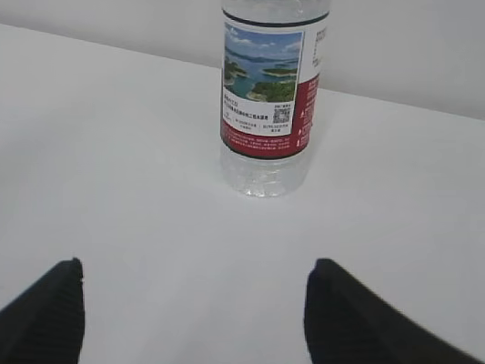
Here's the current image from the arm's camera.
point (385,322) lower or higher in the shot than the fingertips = lower
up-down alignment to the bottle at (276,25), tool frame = 5.0 centimetres up
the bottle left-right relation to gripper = right
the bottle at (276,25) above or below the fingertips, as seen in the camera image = above
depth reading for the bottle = 24.3 centimetres
